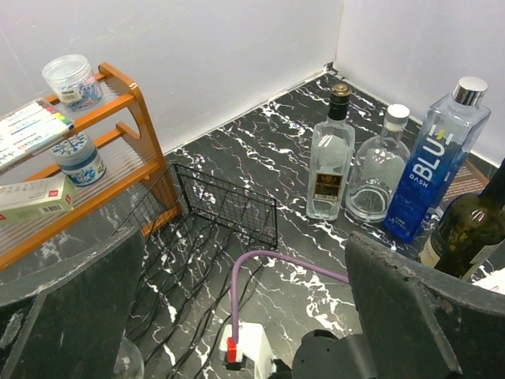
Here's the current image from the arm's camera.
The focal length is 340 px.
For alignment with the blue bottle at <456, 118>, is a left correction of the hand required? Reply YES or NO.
NO
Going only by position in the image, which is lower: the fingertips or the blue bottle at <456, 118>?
the fingertips
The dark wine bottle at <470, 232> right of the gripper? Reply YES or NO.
YES
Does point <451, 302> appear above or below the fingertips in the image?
below
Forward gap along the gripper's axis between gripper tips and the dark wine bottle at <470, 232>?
15.0cm
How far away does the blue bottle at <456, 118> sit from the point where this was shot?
42.9cm
